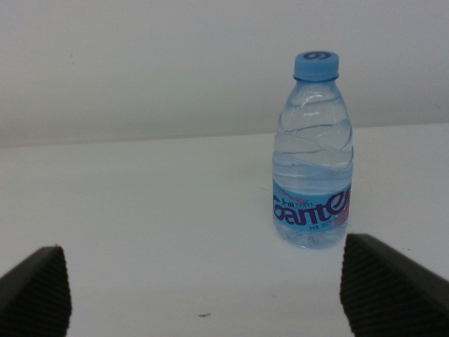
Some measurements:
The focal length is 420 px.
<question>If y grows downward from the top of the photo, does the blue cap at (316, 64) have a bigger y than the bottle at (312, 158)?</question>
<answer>no</answer>
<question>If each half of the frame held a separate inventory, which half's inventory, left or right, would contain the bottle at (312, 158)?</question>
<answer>right</answer>
